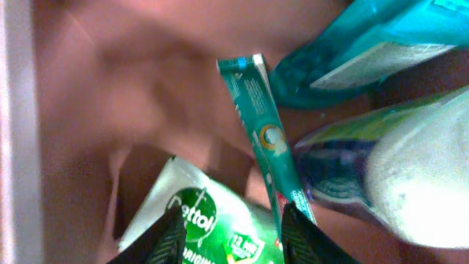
- Is the teal bottle at (388,34) left or right of the robot hand?
= right
- Which way and how far, on each of its three axes, should the hand travel to reach the toothpaste tube at (243,72)? Give it in centimeters. Round it.
= right: 1, up: 4, forward: 9
- Is the green pack at (230,226) less than 8.3 cm away from the gripper tips or not?
= yes
- Figure out if the end effector must move up or down in its own image frame to point at the teal bottle at (388,34).
= up
